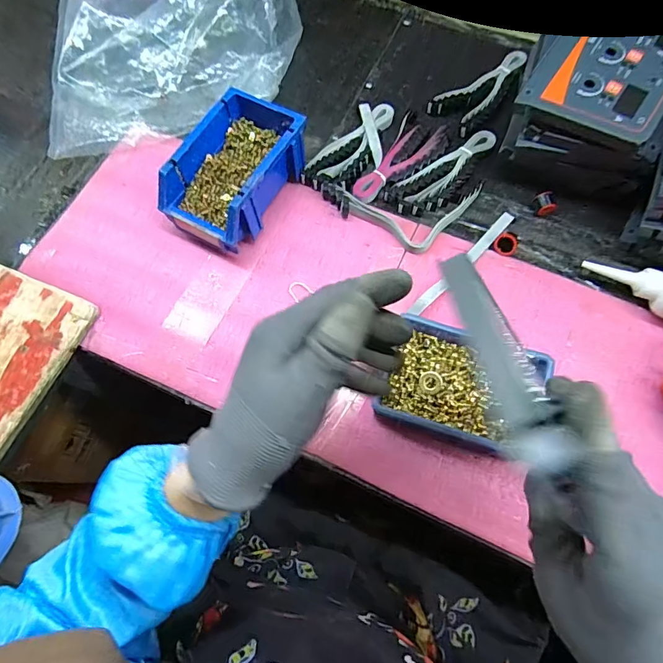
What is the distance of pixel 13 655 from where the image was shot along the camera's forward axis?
23.8 centimetres

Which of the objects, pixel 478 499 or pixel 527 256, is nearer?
pixel 478 499

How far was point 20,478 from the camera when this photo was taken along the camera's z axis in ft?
2.082

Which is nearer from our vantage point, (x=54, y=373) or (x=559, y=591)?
(x=559, y=591)

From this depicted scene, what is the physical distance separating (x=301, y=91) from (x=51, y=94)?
0.336 m

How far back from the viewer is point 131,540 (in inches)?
9.34

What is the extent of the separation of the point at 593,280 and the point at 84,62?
0.712 m

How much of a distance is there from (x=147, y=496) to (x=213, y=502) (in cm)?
5.0

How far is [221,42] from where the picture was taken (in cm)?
62.4

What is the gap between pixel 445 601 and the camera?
0.468 meters

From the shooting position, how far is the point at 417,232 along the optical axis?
0.493m

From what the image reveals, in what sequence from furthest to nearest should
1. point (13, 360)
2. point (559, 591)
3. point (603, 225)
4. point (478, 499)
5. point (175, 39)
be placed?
point (175, 39), point (603, 225), point (13, 360), point (478, 499), point (559, 591)

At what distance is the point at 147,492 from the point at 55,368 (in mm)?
264

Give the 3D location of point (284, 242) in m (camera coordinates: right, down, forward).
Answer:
(-0.053, -0.101, 0.493)

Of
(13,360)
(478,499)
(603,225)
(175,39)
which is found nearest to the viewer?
(478,499)

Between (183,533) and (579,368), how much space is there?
15.22 inches

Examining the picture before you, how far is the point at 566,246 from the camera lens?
0.489m

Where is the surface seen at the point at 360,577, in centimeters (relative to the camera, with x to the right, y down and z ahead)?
(3.3, 27.3, 48.1)

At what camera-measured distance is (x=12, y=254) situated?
50.2 centimetres

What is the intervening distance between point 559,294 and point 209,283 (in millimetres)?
376

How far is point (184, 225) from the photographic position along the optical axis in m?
0.465

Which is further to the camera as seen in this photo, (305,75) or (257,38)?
(305,75)

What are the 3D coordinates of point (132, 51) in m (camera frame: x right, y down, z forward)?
(-0.267, -0.374, 0.579)
